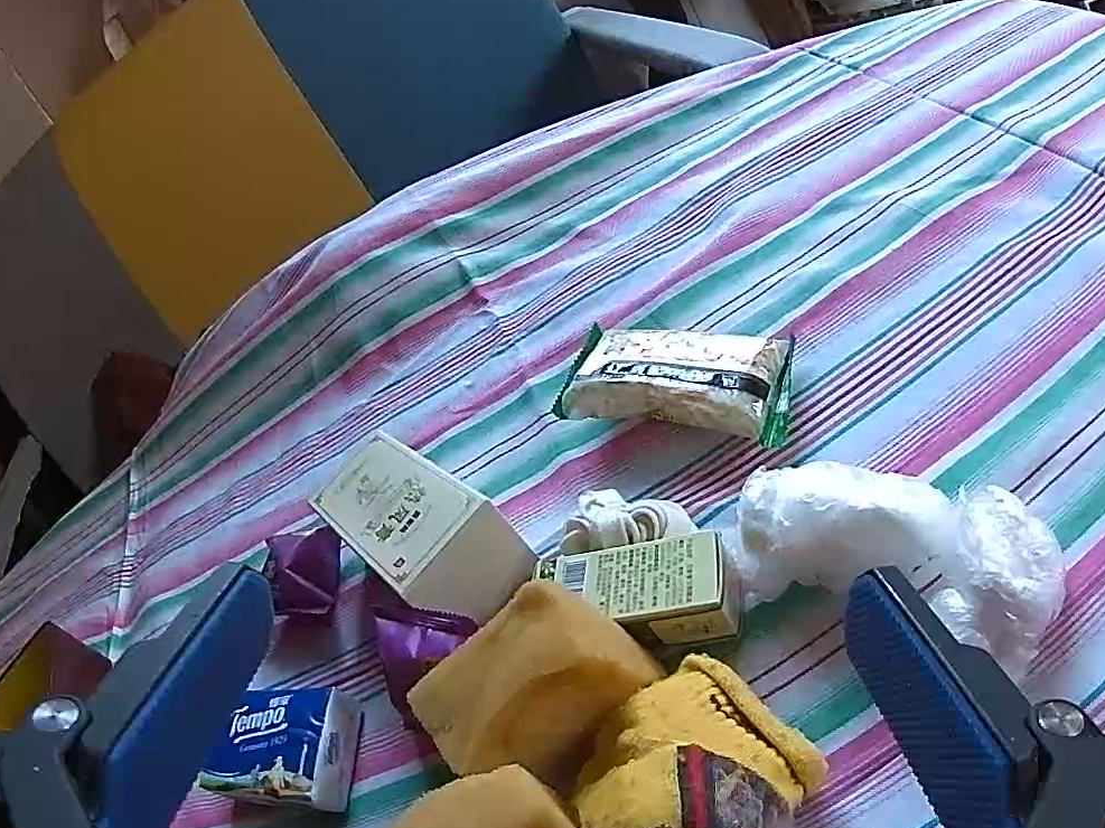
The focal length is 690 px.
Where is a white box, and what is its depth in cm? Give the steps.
Pixel: (440, 544)
Opposite edges: (381, 575), (469, 487)
Size in the image = √((469 - 381)² + (575 - 487)²) = 124 px
Real size ≈ 5.0 cm
Depth = focal length × real size / size in the image = 690 × 5.0 / 124 = 27.8 cm
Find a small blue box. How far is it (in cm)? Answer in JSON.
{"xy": [284, 746], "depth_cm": 24.0}
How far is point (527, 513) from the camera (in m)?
0.315
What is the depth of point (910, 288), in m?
0.298
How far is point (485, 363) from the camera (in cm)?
41.4
